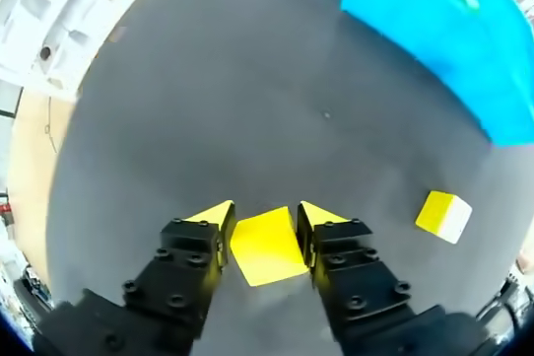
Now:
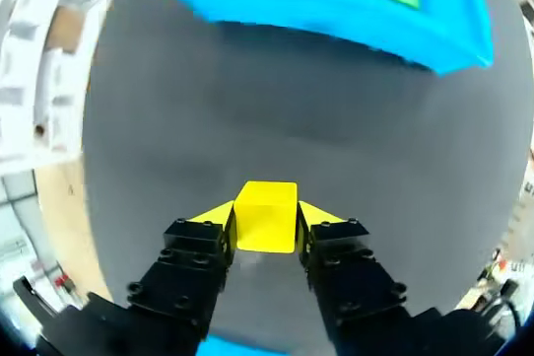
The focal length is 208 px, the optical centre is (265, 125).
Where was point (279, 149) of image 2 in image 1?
[369, 173]
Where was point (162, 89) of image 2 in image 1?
[247, 48]
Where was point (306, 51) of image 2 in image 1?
[418, 83]
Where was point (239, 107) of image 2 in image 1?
[344, 110]
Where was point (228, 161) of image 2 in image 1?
[306, 169]
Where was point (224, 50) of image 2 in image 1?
[342, 42]
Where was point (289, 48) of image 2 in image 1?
[404, 73]
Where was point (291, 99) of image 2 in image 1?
[396, 123]
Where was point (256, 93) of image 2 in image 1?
[366, 102]
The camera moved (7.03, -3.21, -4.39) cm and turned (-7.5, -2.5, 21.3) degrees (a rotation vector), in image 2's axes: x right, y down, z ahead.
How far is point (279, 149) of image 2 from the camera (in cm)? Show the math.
In image 1: (369, 173)
Lens distortion: too large to triangulate
Depth: about 17.0 cm
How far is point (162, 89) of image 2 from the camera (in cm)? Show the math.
In image 1: (247, 48)
Lens distortion: too large to triangulate
Depth: about 18.2 cm
